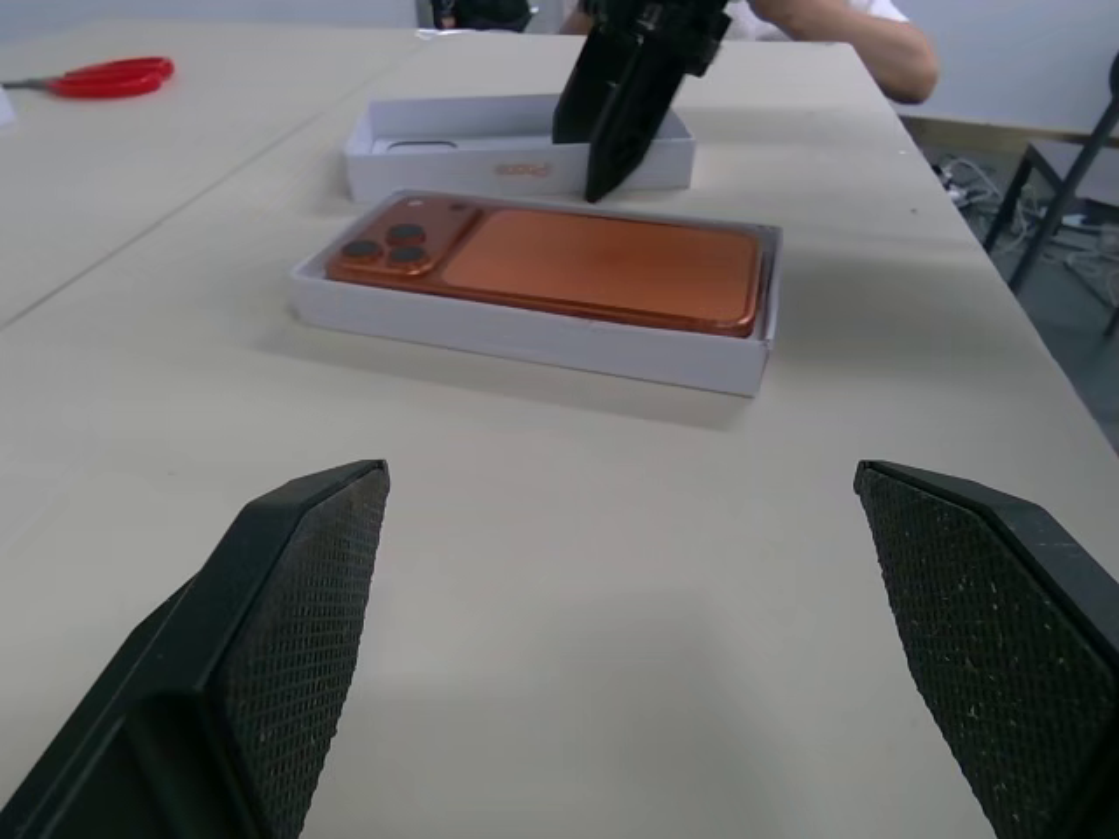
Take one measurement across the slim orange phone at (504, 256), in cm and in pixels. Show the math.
True size: about 15.6 cm
Edge pixels: (352, 239), (762, 285)
Apparent size = sqrt((762 - 352)^2 + (285 - 239)^2) = 413 px
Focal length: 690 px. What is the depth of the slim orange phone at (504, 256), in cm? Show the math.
Distance = focal length * true size / apparent size = 690 * 15.6 / 413 = 26.1 cm
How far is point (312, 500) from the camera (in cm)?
7.8
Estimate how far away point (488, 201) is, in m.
0.30
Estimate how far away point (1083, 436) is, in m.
0.21
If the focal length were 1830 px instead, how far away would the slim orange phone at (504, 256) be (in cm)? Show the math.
Distance = focal length * true size / apparent size = 1830 * 15.6 / 413 = 69.1 cm
